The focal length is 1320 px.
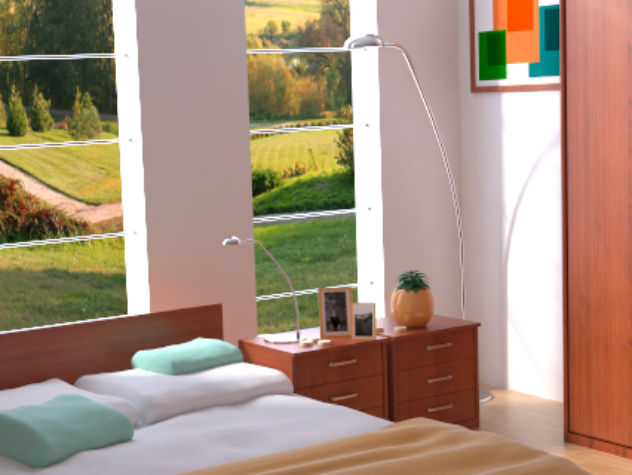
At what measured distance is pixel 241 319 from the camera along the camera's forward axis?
551 centimetres

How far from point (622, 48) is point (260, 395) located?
69.0 inches

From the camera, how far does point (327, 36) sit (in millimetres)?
7667

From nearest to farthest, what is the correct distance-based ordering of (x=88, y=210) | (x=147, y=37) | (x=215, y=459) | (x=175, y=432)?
(x=215, y=459)
(x=175, y=432)
(x=147, y=37)
(x=88, y=210)

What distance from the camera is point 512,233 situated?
5926 mm

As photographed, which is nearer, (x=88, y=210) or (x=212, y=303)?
(x=212, y=303)

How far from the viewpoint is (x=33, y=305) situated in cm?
715

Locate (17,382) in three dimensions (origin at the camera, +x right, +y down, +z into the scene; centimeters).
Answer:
(-108, 52, 465)

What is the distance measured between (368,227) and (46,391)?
2.02 meters

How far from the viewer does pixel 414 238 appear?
6027 millimetres

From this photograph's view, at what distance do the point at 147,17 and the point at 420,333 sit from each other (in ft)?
5.34

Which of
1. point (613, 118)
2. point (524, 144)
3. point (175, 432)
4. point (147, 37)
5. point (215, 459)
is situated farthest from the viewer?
point (524, 144)

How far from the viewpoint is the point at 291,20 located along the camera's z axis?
7.60 m

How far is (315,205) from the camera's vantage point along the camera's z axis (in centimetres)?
775

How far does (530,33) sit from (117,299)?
2.89 meters

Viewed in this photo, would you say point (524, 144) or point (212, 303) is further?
point (524, 144)

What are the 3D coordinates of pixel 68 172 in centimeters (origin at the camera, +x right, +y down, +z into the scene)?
(-137, -36, 719)

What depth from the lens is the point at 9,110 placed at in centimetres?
700

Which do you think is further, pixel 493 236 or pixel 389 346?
pixel 493 236

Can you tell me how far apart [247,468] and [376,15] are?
275cm

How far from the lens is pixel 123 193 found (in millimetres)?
5335

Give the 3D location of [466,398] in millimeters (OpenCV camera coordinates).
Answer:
(595, 643, 5331)

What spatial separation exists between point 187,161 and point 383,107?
40.4 inches
